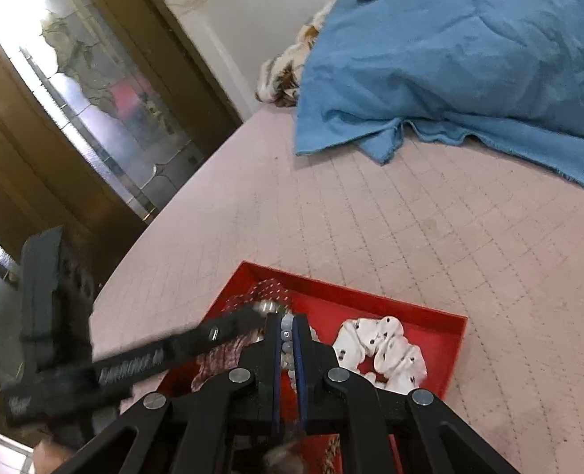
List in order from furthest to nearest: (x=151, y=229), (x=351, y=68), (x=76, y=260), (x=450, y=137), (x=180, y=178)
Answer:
1. (x=180, y=178)
2. (x=151, y=229)
3. (x=351, y=68)
4. (x=450, y=137)
5. (x=76, y=260)

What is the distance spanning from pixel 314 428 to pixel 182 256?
0.421 meters

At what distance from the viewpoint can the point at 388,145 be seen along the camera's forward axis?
375 millimetres

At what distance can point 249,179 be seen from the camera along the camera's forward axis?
51.0cm

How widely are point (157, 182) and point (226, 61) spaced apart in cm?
58.7

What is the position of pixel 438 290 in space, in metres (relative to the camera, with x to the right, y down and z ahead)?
(0.140, 0.050, 0.230)

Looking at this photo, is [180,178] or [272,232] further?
[180,178]

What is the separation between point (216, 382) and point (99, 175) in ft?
3.131

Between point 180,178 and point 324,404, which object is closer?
point 324,404

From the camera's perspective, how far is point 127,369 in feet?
0.300

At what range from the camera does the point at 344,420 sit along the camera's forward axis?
2.41 inches

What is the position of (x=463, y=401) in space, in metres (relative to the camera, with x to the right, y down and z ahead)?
(0.139, 0.128, 0.156)

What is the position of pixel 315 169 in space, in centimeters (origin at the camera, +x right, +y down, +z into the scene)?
(3.9, -11.2, 44.1)

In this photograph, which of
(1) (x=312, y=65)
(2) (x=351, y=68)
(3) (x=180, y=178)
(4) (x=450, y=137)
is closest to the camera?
(4) (x=450, y=137)

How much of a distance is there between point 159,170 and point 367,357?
3.199 feet

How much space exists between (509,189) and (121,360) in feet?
1.323

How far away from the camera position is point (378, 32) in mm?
390

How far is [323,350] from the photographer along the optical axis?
9.4 centimetres

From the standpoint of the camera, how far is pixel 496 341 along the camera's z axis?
6.80 inches

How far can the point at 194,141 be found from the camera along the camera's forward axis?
3.268 ft

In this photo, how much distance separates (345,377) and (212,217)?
1.448ft

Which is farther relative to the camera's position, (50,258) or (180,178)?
(180,178)

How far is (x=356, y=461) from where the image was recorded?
43 millimetres
